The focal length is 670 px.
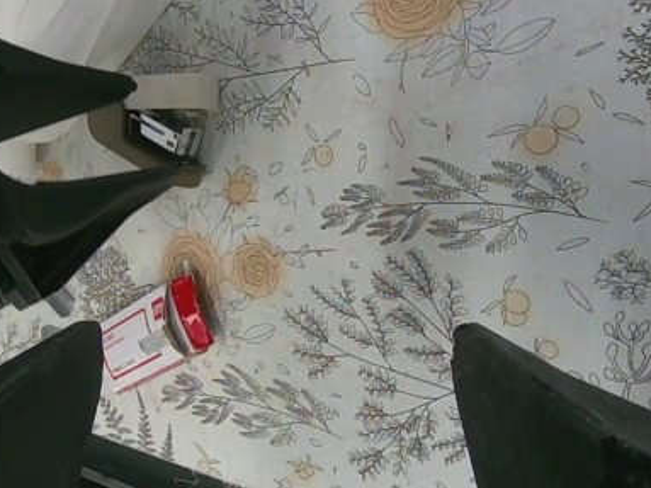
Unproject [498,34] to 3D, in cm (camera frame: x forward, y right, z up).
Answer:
(24.3, 6.2, 7.5)

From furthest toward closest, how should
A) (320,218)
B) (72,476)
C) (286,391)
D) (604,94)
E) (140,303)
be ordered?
(140,303) → (286,391) → (320,218) → (604,94) → (72,476)

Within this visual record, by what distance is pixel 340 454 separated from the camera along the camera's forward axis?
300 mm

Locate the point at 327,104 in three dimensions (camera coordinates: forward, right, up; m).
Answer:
(0.282, 0.000, 0.059)

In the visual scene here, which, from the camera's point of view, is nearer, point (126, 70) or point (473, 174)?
point (473, 174)

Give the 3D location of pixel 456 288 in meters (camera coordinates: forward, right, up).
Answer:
(0.263, 0.050, -0.017)

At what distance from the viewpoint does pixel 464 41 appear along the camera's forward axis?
249 mm

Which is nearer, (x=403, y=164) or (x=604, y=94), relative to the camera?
(x=604, y=94)

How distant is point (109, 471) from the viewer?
398 mm

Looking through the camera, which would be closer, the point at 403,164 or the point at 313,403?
the point at 403,164

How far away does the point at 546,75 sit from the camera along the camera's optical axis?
0.24 metres

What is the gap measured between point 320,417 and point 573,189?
0.485 ft

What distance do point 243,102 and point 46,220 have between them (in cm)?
12.9

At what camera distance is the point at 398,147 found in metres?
0.27

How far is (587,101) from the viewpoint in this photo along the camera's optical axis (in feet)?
0.76

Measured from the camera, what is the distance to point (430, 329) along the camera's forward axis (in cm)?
27.0

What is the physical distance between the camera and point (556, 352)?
24.7cm

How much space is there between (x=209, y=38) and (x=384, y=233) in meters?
0.12

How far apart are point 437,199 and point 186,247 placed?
0.14 meters

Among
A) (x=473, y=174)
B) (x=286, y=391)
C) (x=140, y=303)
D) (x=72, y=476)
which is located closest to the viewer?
(x=72, y=476)

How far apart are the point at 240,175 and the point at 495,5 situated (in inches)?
5.20

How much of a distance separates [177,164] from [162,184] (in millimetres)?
43

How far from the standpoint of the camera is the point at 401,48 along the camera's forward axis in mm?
262
